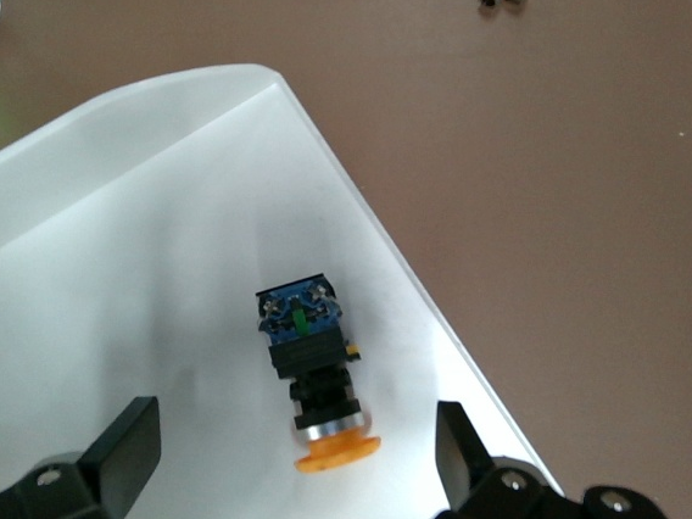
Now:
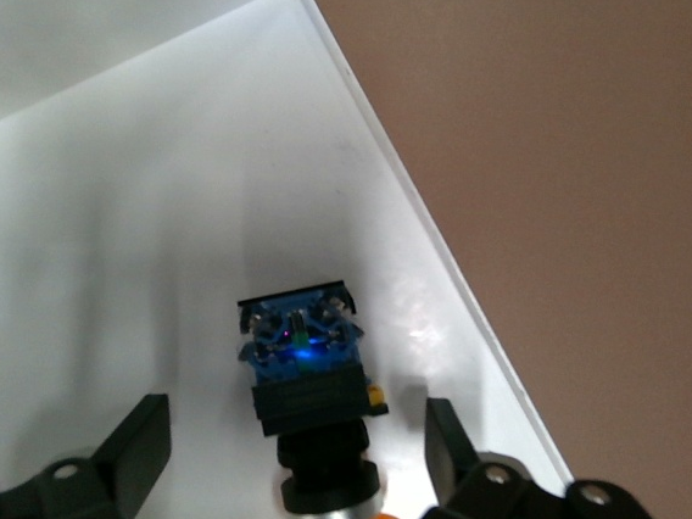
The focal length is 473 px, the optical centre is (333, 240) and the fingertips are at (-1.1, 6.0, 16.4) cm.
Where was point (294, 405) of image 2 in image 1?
[296, 356]
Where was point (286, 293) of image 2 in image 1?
[287, 284]
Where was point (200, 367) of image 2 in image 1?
[234, 338]
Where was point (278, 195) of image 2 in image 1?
[279, 225]
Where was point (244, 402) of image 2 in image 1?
[264, 357]
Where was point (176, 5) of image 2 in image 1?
[200, 108]
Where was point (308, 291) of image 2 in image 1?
[301, 282]
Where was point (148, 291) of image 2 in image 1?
[196, 295]
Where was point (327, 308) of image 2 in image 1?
[314, 293]
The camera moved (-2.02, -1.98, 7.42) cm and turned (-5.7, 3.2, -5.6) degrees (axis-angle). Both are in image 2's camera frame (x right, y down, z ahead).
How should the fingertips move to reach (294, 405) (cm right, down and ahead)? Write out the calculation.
Same point in image 1: (296, 356)
Lens distortion: small
Corrected for the turn = (296, 356) rotated by (5.7, -3.2, 5.6) degrees = (261, 302)
Parallax in y = 302 - 405 = -103 px
Pixels from centre = 302 - 240 = 62 px
Depth = (focal length * move down - pixels from centre * move ahead) / parallax = (473 * (-1.98) - 62 * 7.42) / (-103) = (-936.54 - 460.04) / (-103) = -1396.58 / (-103) = 13.6 cm
Right of the camera = (x - centre x) * depth / focal length = (294 - 333) * 13.6 / 473 = -1.1 cm
Down from the camera = (y - centre y) * depth / focal length = (405 - 240) * 13.6 / 473 = 4.7 cm
From the fingertips = (right, down, depth) - fingertips = (-1.1, 4.7, 13.6) - (-1.1, 6.0, 16.4) = (0.0, -1.3, -2.8) cm
Is that point where the fingertips would close? maybe
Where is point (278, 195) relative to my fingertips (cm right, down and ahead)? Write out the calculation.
Same point in image 1: (279, 225)
Lens distortion: small
Corrected for the turn = (279, 225) rotated by (5.7, -3.2, 5.6) degrees = (256, 171)
Parallax in y = 171 - 195 = -24 px
Pixels from centre = 171 - 240 = -69 px
Depth = (focal length * move down - pixels from centre * move ahead) / parallax = (473 * (-1.98) - (-69) * 7.42) / (-24) = (-936.54 - (-511.98)) / (-24) = -424.56 / (-24) = 17.7 cm
Right of the camera = (x - centre x) * depth / focal length = (278 - 333) * 17.7 / 473 = -2.1 cm
Down from the camera = (y - centre y) * depth / focal length = (195 - 240) * 17.7 / 473 = -1.7 cm
From the fingertips = (right, down, depth) - fingertips = (-2.1, -1.7, 17.7) - (-1.1, 6.0, 16.4) = (-1.0, -7.7, 1.3) cm
Is that point where the fingertips would close? no
